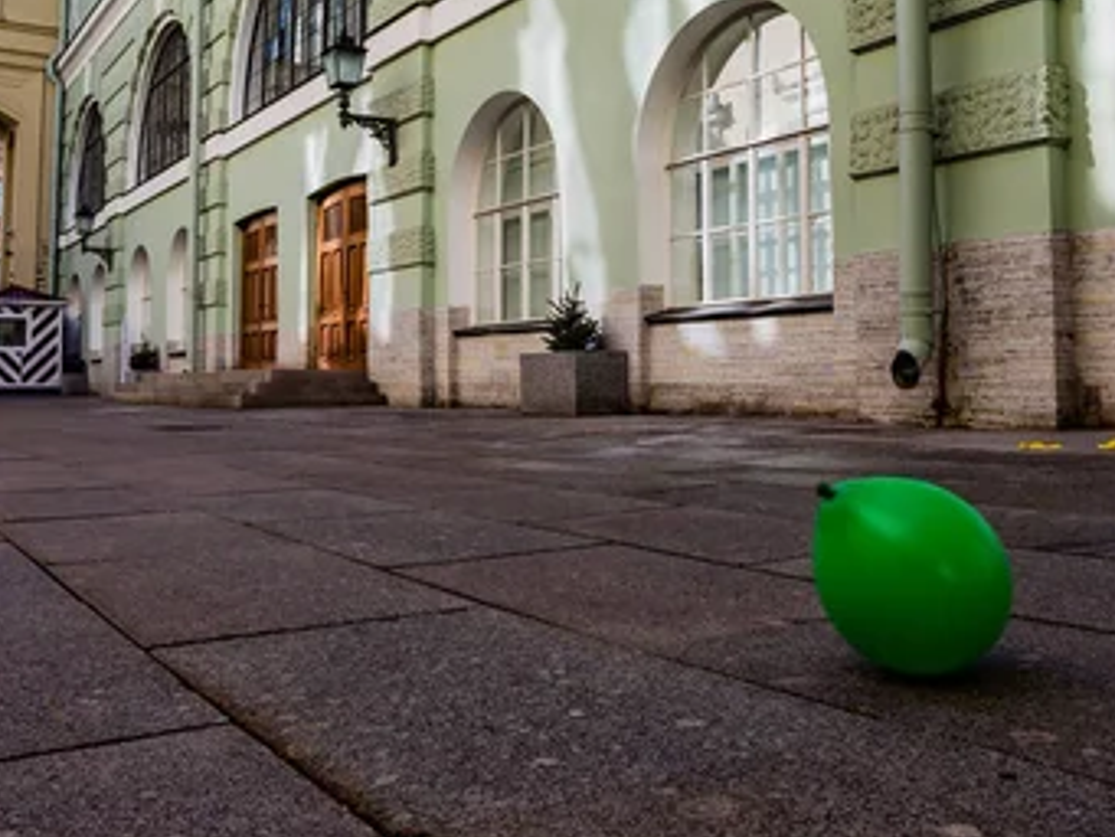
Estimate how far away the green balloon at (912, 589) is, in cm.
161.7
